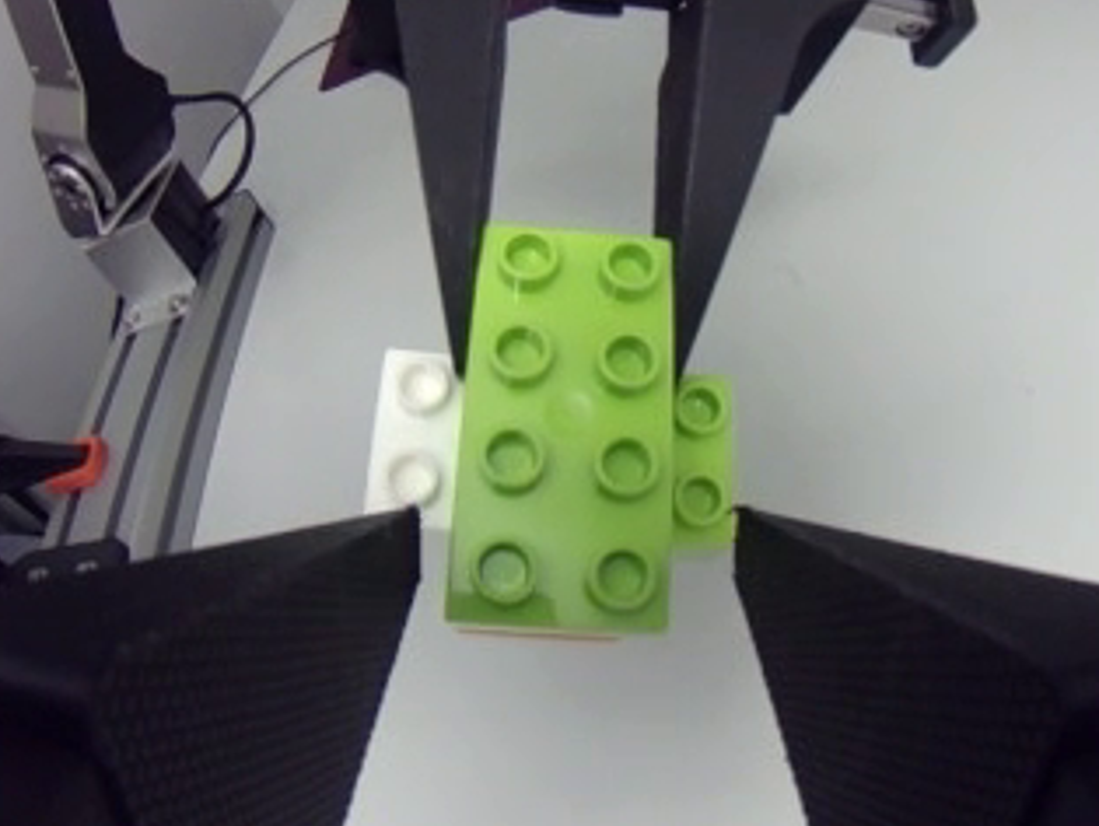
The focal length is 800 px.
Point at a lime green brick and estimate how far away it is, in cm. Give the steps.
Position in the image: (561, 537)
Opposite edges: (464, 423), (674, 441)
Span in pixels = sqrt((674 - 464)^2 + (441 - 423)^2) = 211 px
True span: about 3.0 cm
Depth = focal length * true span / span in pixels = 800 * 3.0 / 211 = 11.4 cm
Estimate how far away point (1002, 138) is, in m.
0.39
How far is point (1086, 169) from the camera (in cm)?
35.3
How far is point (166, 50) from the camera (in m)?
1.96
